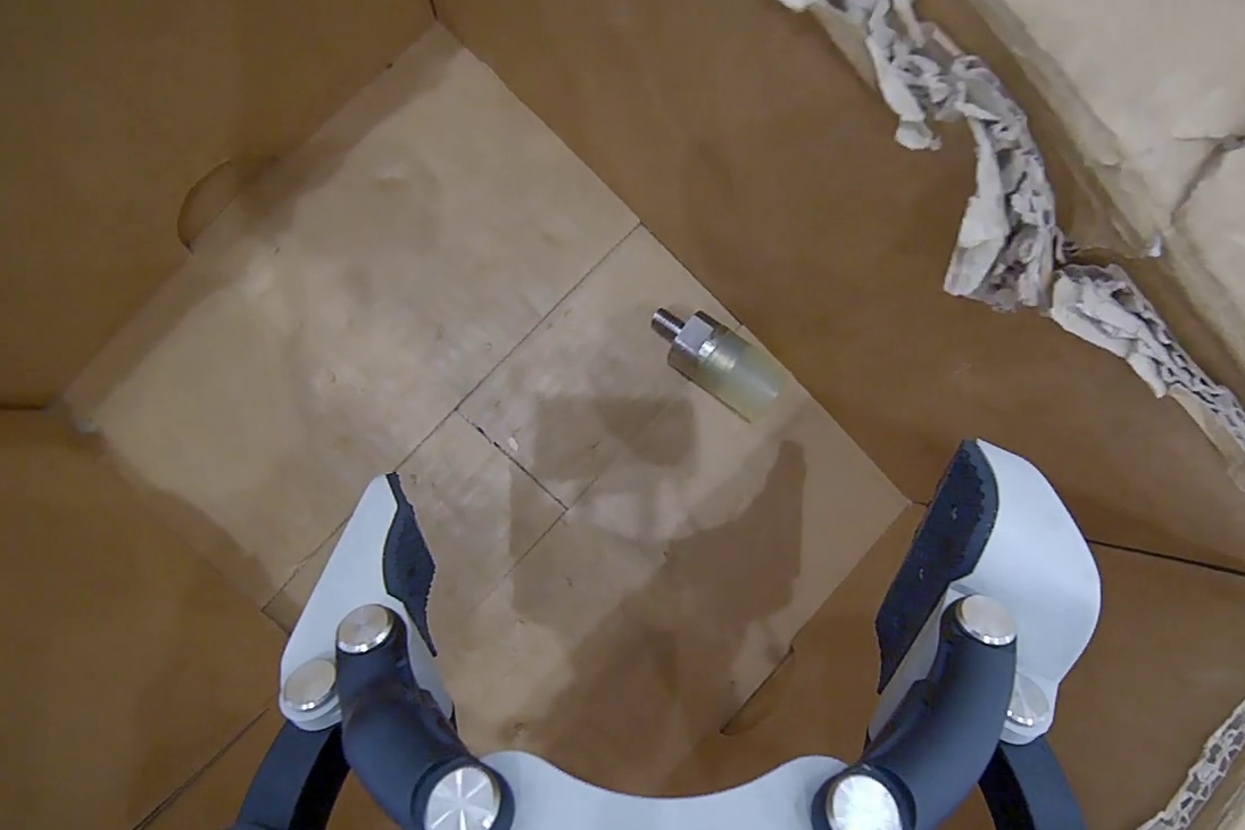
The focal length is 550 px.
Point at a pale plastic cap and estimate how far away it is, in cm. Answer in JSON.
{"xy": [718, 365], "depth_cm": 21.5}
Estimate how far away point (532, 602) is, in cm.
22.9
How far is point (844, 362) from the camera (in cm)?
19.4
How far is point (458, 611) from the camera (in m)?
0.23
